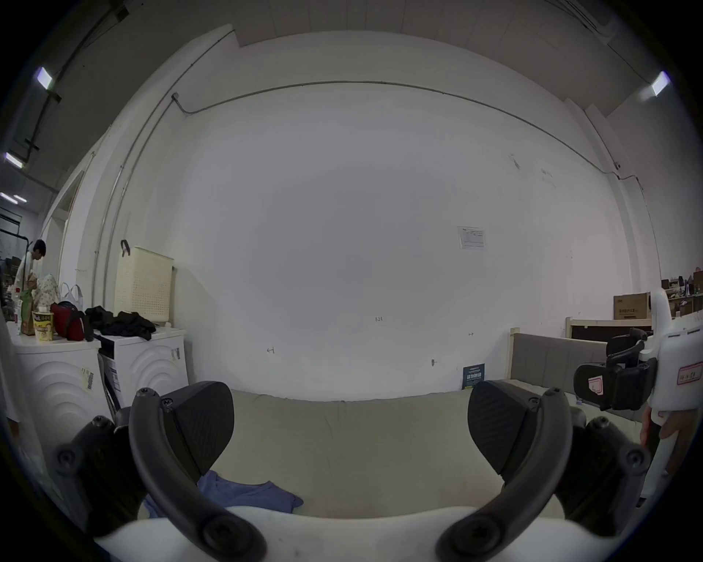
Question: Need depth of the surface at (476, 191) from the camera.
Answer: 4 feet

Question: Compute the depth of the surface at (259, 358) in camera coordinates.
Answer: 4 feet

Question: What's the range from the camera to the surface at (375, 235)?
Answer: 4 feet

